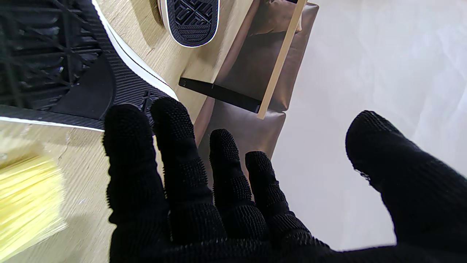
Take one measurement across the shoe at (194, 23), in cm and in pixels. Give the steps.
Actual span ≈ 6.5 cm
Endpoints: (163, 23), (217, 23)
Span in the image = 217 - 163 = 54 px
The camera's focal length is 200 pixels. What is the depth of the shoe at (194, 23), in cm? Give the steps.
Distance = focal length × actual span / span in the image = 200 × 6.5 / 54 = 24.1 cm
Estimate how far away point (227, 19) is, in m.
0.485
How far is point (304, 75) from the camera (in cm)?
56.1
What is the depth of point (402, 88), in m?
0.534
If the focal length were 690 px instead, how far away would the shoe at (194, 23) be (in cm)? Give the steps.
Distance = focal length × actual span / span in the image = 690 × 6.5 / 54 = 83.1 cm
